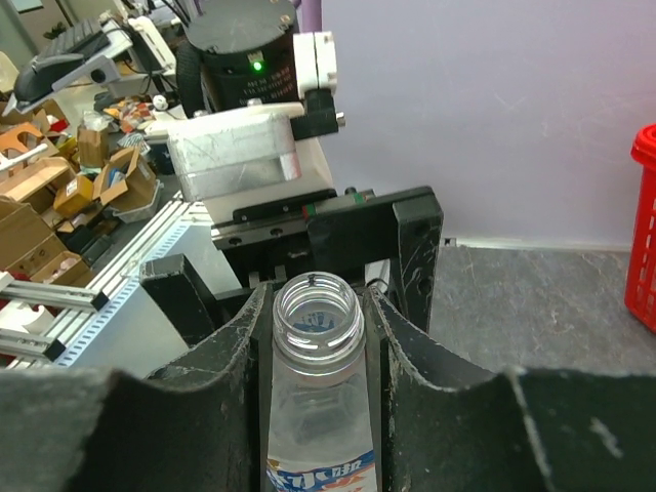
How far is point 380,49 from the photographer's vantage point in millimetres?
571

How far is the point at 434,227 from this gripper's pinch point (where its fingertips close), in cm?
6.3

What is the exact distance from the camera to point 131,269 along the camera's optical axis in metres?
0.802

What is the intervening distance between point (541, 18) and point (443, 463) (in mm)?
585

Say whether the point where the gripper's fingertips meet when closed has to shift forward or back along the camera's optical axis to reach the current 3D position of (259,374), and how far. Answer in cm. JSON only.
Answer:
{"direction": "back", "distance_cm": 4.9}

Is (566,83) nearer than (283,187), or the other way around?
(283,187)

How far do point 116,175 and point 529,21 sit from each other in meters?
2.539

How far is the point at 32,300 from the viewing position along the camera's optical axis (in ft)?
2.531

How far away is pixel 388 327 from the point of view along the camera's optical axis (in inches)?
4.05

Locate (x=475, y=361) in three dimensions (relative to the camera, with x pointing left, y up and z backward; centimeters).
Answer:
(-18.6, -14.3, -50.0)

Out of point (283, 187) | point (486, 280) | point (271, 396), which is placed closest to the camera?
point (271, 396)

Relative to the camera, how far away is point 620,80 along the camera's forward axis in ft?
1.648

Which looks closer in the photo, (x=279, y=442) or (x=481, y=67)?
(x=279, y=442)

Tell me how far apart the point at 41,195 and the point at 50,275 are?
0.604m

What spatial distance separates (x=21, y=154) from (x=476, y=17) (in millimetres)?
2703

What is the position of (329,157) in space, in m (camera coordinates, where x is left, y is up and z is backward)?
(-0.006, 0.161, -0.719)

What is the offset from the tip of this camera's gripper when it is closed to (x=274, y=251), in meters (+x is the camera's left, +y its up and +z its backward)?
(0.025, 0.015, -0.061)

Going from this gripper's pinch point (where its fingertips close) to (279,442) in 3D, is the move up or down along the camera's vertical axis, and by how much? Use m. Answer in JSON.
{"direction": "down", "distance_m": 0.054}

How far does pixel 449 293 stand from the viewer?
59.2 cm

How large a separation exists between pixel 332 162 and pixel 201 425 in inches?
27.28

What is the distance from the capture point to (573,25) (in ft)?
1.580

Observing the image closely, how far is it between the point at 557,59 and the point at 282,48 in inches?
18.69

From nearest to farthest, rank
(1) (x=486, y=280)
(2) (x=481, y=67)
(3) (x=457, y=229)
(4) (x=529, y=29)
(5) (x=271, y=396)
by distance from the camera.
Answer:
1. (5) (x=271, y=396)
2. (4) (x=529, y=29)
3. (2) (x=481, y=67)
4. (1) (x=486, y=280)
5. (3) (x=457, y=229)

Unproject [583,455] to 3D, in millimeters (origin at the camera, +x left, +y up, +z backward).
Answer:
(-20, -16, -30)

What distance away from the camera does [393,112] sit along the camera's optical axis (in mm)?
626

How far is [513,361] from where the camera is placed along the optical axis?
489 mm
